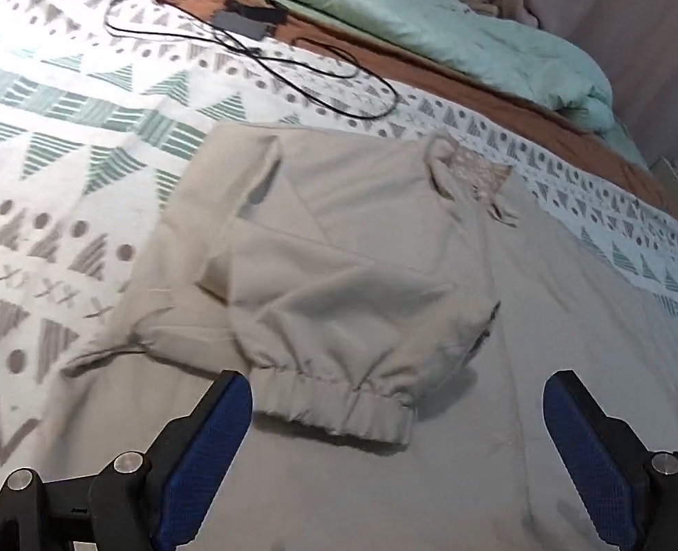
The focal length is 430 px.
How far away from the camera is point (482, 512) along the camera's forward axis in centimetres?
26.3

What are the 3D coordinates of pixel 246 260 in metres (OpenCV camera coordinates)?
(-0.068, -0.011, 0.306)

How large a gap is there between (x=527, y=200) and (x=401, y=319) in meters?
0.362

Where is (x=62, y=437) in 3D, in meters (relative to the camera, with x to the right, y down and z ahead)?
(-0.165, 0.095, 0.197)

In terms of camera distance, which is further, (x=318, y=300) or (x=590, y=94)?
(x=590, y=94)

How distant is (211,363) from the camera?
0.264 meters

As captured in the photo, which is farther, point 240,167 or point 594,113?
point 594,113

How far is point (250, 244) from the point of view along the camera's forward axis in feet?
1.029

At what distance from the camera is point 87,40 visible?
1.488 feet

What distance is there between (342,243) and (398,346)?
122 millimetres

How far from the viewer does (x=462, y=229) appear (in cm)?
46.4

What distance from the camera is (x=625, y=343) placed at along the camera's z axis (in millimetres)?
450

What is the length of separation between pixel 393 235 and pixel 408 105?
11.52 inches

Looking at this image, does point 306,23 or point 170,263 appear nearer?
point 170,263

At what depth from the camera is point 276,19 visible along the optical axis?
63.1 centimetres

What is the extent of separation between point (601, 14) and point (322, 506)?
1.584 metres

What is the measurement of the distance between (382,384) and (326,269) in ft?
0.302

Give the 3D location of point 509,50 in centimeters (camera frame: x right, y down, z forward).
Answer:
(45.0, -61.4, 97.0)

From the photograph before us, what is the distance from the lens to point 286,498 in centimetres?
23.0

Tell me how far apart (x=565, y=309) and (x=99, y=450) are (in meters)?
0.479

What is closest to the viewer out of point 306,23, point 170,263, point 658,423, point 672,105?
point 170,263

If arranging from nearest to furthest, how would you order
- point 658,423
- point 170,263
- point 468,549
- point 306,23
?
point 468,549
point 170,263
point 658,423
point 306,23

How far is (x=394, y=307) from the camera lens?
0.305 meters
